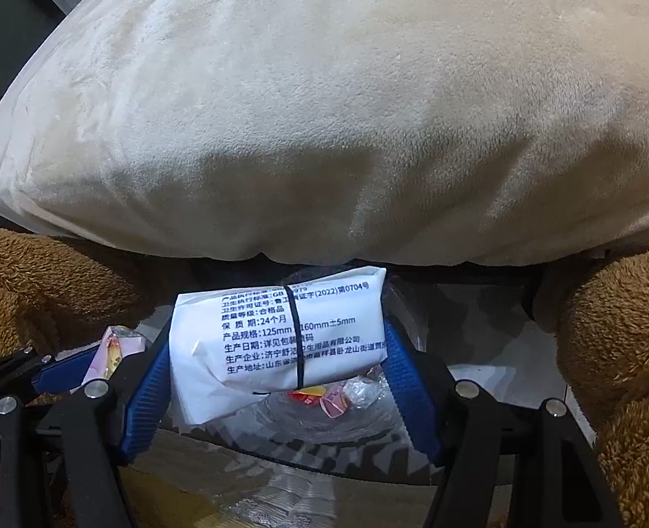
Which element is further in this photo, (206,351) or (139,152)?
(139,152)

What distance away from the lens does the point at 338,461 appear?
492 mm

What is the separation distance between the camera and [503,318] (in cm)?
49.4

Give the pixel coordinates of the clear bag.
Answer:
(338,407)

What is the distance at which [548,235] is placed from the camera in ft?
0.596

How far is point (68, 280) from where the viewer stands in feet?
0.902

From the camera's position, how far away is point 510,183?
0.151 metres

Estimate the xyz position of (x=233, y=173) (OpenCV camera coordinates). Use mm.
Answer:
(-52, -52, 181)

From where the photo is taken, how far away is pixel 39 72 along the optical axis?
0.795ft

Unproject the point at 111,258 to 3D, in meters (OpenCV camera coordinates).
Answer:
(-0.257, -0.003, 0.347)

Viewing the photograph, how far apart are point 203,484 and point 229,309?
12.81 inches

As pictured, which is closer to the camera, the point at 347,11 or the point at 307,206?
the point at 347,11

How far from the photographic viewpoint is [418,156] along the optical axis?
0.489ft

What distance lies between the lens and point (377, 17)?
5.33 inches

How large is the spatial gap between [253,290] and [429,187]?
10.7 centimetres

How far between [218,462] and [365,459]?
23.8cm

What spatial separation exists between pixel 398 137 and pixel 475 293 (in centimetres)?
44.8

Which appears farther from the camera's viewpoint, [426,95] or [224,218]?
[224,218]
